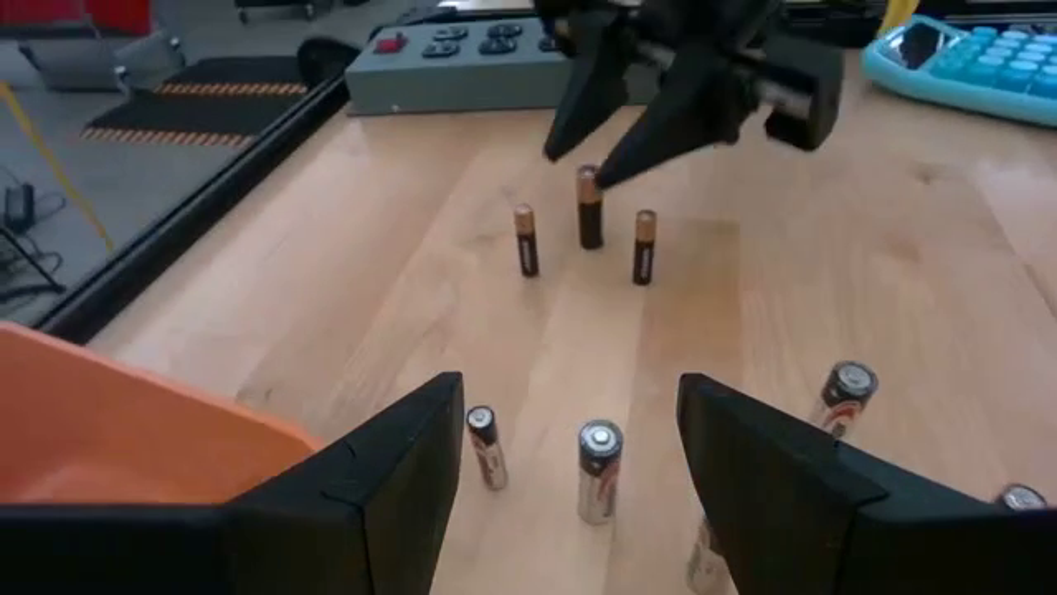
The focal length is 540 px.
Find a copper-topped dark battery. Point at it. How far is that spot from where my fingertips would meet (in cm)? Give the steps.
Where the fingertips would meet: pixel (582, 397), depth ≈ 11.0 cm
Copper-topped dark battery: pixel (588, 195), depth ≈ 29.0 cm
Ahead = object depth - fingertip depth = 29.0 - 11.0 = 18.0 cm
Right of the fingertips ≈ 2.0 cm
Down from the fingertips ≈ -7.7 cm
Distance = √(ahead² + right² + down²) = √(18.0² + 2.0² + (-7.7)²) = 19.7 cm
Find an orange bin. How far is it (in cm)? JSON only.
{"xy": [119, 438], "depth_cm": 21.4}
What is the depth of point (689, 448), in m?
0.101
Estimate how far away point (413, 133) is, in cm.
44.0
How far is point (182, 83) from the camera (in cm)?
290.5
